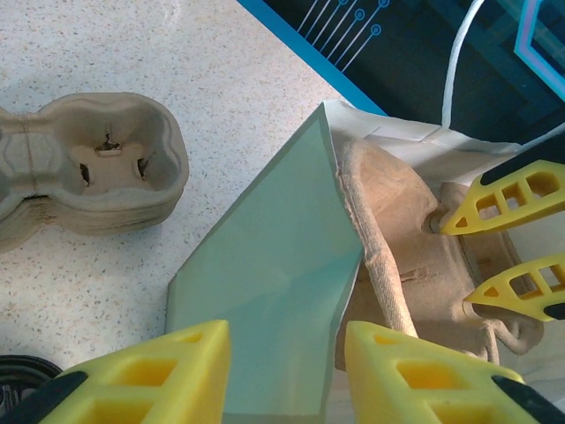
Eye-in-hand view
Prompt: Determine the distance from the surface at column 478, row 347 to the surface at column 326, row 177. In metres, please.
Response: 0.104

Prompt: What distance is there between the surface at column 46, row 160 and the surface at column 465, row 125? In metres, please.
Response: 0.610

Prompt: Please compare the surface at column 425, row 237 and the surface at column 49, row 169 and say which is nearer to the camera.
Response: surface at column 425, row 237

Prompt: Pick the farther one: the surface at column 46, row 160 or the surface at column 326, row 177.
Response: surface at column 46, row 160

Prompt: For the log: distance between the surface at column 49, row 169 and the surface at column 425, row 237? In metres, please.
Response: 0.246

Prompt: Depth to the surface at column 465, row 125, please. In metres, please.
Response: 0.592

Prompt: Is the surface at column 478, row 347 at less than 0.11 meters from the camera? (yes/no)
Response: no

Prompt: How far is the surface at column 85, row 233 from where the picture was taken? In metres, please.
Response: 0.275

